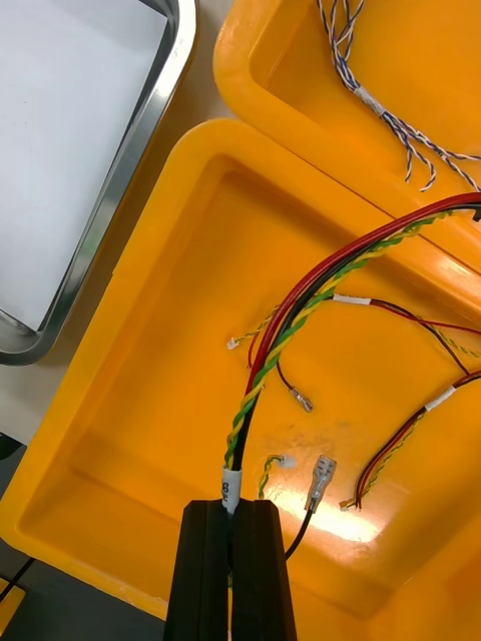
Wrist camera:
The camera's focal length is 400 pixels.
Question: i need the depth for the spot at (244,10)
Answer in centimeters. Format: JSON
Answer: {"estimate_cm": 15.8}

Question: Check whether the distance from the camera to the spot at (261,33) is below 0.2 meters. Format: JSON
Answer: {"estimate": true}

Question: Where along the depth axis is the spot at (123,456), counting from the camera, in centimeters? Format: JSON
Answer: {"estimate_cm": 31.4}

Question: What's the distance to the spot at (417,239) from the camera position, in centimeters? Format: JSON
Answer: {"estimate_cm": 18.3}

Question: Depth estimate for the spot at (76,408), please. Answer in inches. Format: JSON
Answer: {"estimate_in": 9.0}

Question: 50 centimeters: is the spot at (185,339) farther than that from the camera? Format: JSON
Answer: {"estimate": false}

